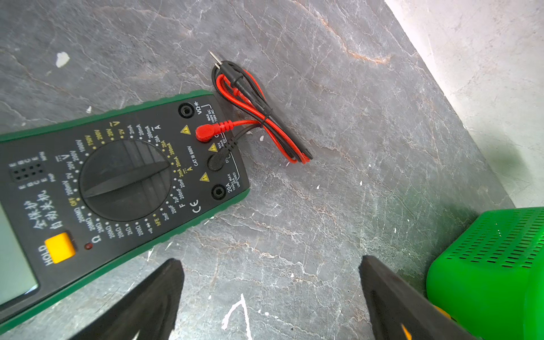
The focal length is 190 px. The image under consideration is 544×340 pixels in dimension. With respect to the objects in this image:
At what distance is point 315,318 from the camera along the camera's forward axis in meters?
0.176

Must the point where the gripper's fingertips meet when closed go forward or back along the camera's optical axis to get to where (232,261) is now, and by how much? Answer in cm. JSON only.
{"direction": "forward", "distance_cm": 5.8}

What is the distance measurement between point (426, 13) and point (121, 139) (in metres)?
0.393

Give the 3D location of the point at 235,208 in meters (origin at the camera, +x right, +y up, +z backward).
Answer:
(-0.030, -0.035, -0.158)

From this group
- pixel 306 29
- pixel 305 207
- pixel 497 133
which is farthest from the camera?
pixel 497 133

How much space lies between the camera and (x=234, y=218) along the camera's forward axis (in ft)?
0.514

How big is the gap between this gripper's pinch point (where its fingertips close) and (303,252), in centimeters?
9.1

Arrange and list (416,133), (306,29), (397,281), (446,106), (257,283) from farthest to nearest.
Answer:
(446,106)
(416,133)
(306,29)
(257,283)
(397,281)

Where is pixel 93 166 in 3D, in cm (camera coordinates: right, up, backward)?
(-9.8, -0.2, -10.4)

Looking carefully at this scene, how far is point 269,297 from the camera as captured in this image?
161 mm

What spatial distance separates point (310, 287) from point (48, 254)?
0.594 ft

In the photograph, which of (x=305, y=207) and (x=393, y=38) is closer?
(x=305, y=207)

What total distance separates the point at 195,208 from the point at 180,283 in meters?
0.041

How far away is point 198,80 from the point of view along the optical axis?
0.157 meters

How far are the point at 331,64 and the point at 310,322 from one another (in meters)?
0.245

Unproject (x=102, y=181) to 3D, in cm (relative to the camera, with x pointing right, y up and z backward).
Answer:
(-9.3, -1.0, -10.5)

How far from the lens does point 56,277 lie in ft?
0.311

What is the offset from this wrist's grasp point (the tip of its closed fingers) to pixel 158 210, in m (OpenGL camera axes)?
(-0.068, 0.023, -0.019)

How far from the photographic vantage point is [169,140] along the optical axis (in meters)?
0.120

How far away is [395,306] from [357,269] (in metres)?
0.144

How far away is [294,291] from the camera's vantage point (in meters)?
0.170

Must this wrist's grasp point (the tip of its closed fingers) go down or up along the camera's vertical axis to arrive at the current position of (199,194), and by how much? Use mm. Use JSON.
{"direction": "up", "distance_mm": 31}

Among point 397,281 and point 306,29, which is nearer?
point 397,281

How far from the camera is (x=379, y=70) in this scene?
9.58 inches

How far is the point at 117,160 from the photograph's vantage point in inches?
4.28

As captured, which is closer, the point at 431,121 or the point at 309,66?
the point at 309,66

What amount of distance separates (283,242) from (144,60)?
17.7 cm
